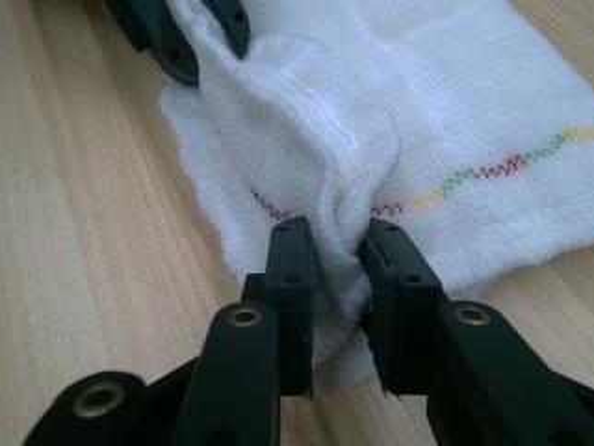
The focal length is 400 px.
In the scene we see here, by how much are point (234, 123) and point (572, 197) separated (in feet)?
0.295

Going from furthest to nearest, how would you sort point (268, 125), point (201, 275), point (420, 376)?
point (201, 275) → point (268, 125) → point (420, 376)

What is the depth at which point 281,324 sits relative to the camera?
2.76 inches

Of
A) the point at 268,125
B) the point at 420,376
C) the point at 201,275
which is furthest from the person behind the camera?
the point at 201,275

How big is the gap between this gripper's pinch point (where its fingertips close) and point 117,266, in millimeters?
64

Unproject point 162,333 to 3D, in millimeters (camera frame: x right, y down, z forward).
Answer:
(-37, 31, 112)

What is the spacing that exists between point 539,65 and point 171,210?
0.402 ft

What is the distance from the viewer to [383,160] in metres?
0.094

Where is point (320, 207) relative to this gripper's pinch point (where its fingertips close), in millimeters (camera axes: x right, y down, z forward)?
(-5, -10, -22)

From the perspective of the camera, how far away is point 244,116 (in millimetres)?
101

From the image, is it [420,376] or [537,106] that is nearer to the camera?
[420,376]

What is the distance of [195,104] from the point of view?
5.74 inches

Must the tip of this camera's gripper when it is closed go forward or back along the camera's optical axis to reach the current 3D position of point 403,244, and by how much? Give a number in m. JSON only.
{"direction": "back", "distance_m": 0.030}

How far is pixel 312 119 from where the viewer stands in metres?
0.100

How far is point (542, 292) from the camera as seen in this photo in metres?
0.121

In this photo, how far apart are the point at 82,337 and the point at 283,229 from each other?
6.7 cm

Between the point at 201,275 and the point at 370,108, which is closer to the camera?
the point at 370,108

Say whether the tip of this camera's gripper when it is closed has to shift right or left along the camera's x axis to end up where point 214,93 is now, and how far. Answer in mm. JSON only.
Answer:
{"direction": "left", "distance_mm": 32}

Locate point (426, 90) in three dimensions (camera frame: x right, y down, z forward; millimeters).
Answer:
(38, -39, 118)

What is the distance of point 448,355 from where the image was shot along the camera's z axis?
0.063 m

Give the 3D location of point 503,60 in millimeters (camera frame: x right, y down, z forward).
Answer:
(64, -50, 123)

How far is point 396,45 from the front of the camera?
129 millimetres

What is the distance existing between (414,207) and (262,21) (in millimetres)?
87

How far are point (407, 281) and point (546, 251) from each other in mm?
49

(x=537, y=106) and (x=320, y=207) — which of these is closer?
(x=320, y=207)

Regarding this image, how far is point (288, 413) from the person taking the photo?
10.4 centimetres

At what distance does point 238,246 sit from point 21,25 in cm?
14.8
